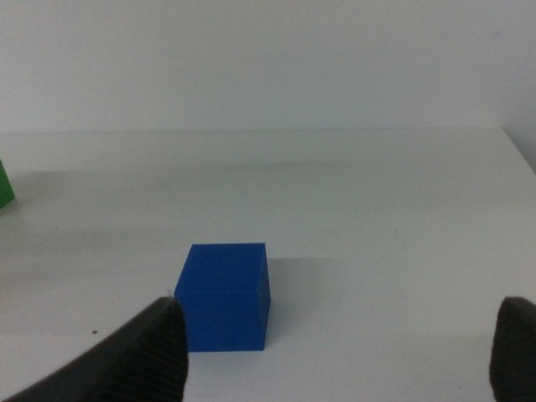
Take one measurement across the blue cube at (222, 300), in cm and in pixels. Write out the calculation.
Physical span ≈ 6.7 cm
Edge pixels: (222, 243), (222, 351)
Span in the image = 351 − 243 = 108 px
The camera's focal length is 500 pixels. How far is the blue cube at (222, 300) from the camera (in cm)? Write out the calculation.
Distance from the camera = focal length × physical span / span in the image = 500 × 6.7 / 108 = 31.0 cm
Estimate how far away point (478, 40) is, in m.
0.569
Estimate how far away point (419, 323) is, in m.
0.335
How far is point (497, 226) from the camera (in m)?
0.432
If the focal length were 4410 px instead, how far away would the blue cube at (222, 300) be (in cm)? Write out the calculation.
Distance from the camera = focal length × physical span / span in the image = 4410 × 6.7 / 108 = 273.6 cm
